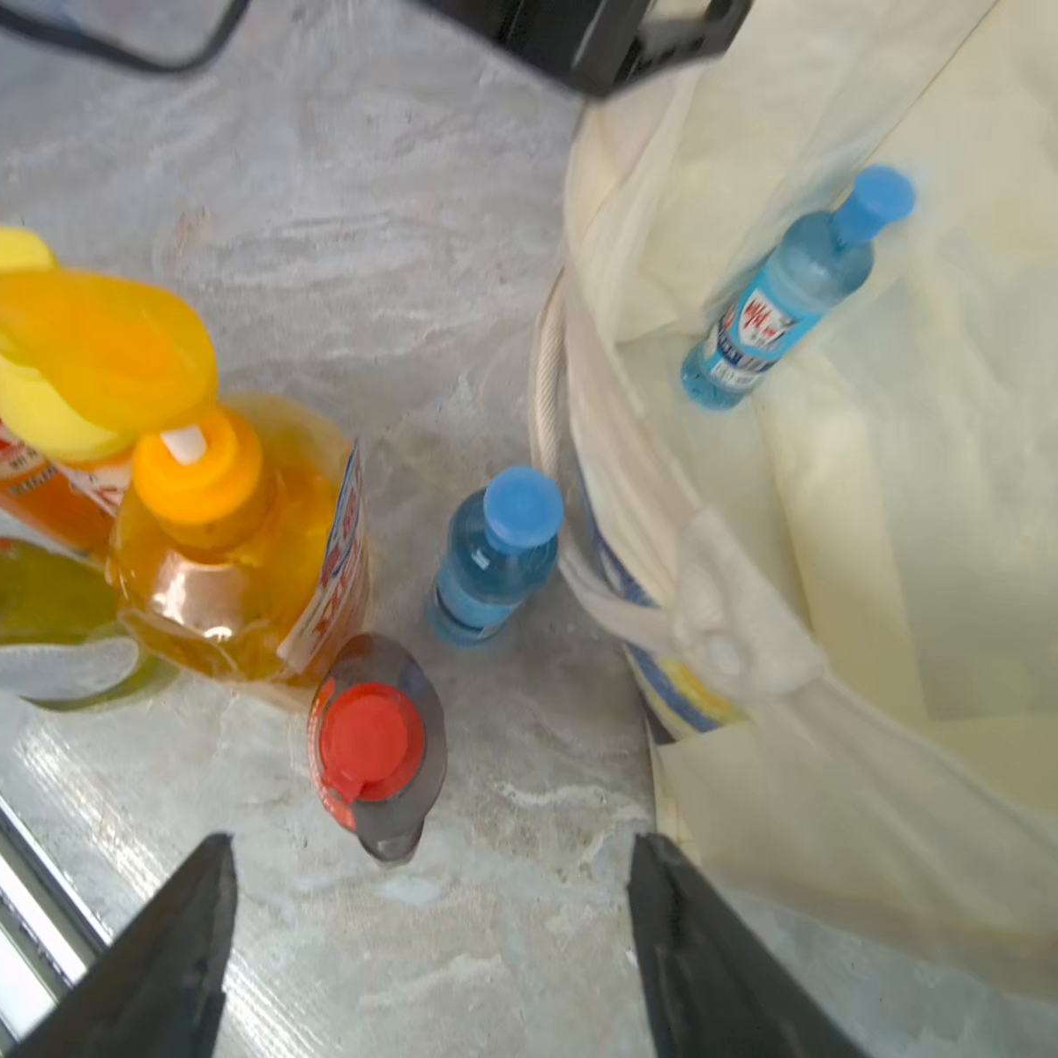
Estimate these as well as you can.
the small blue bottle real width: 4.7 cm
distance between the red cap at pixel [375, 741] and the small blue bottle at pixel [795, 290]: 33.4 cm
greater camera distance (the small blue bottle, the red cap): the small blue bottle
